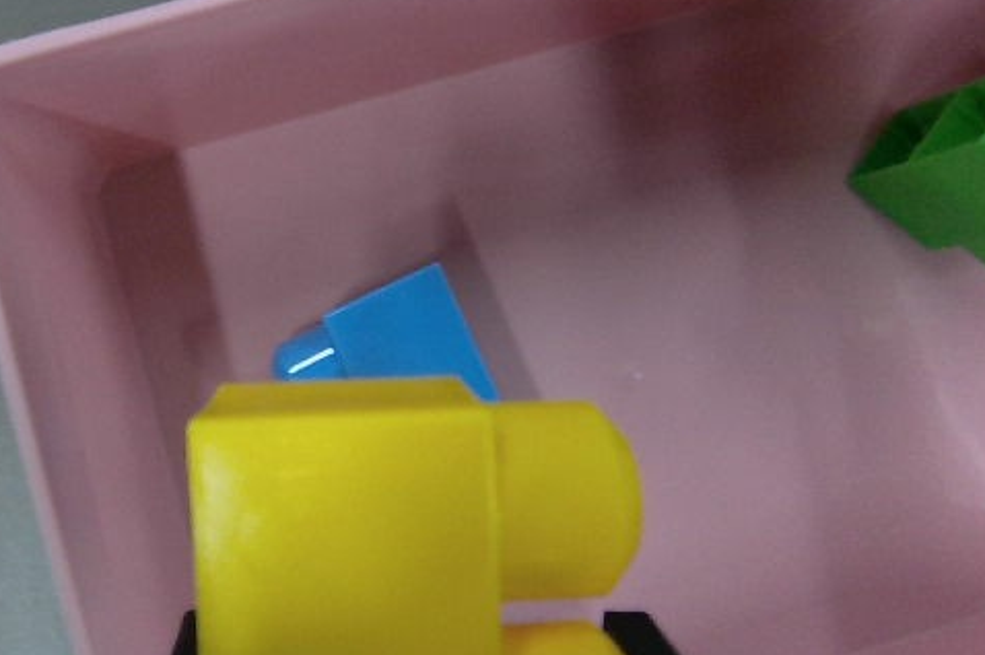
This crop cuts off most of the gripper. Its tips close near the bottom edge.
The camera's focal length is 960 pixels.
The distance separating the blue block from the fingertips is one hundred twenty-seven millimetres.
